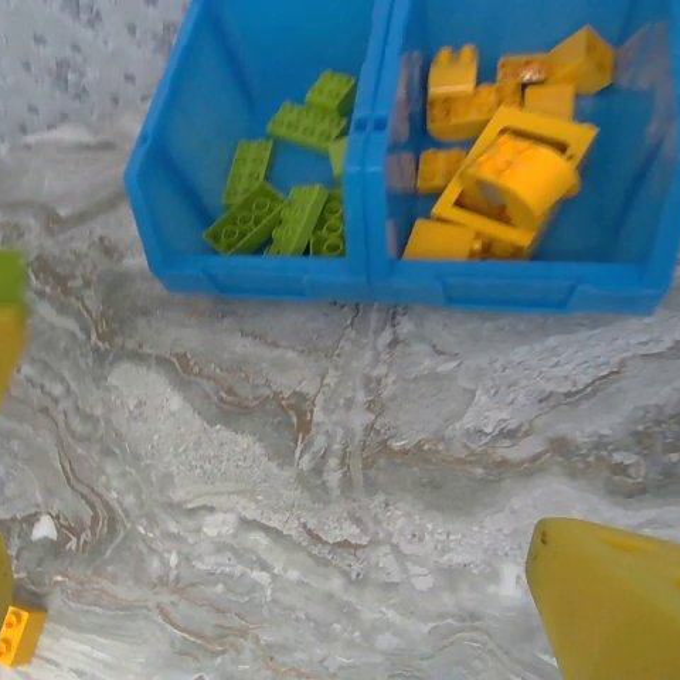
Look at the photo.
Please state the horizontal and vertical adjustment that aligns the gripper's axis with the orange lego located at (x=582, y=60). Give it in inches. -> 8.7 inches to the right; 3.4 inches up
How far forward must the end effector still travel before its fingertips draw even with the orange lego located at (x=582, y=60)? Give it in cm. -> 35.3 centimeters
